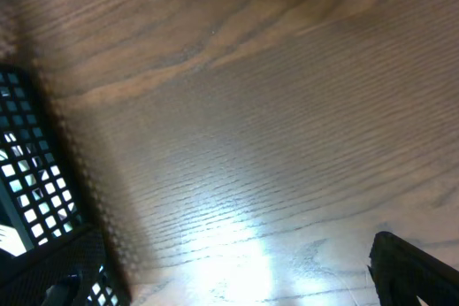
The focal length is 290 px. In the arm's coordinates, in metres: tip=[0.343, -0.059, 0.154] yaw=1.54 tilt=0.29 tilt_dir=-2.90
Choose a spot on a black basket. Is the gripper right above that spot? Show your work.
Black basket: pixel (16, 186)
Where the gripper would land: (249, 156)
Error right in the image ≈ -0.167 m
Error up in the image ≈ -0.012 m
Image right, in the arm's axes = (cos(yaw), sin(yaw)) = (cos(1.54), sin(1.54)) = (0.031, 1.000)
Image up, in the arm's axes = (-sin(yaw), cos(yaw)) = (-1.000, 0.031)
Move = error right · image right + error up · image up = -0.167 · (0.031, 1.000) + (-0.012) · (-1.000, 0.031) = (0.007, -0.167) m
Goal = tip + move = (0.343, -0.059) + (0.007, -0.167) = (0.350, -0.226) m
Length of the move = √(0.007² + (-0.167)²) = 0.167 m
Lined up (within 0.02 m)? 0.167 ≥ 0.02, so no
